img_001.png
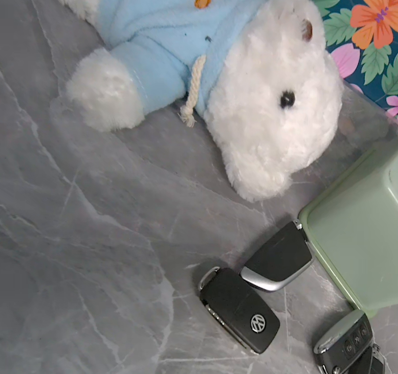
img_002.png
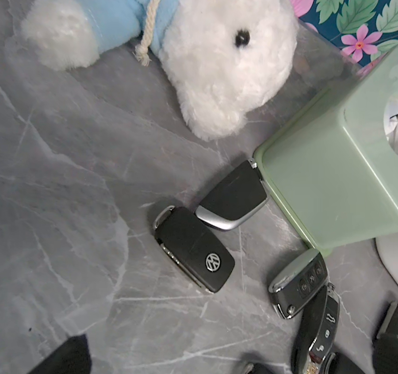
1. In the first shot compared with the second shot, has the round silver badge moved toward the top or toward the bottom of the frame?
toward the bottom
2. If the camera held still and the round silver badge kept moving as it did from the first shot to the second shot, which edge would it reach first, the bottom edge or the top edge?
the top edge
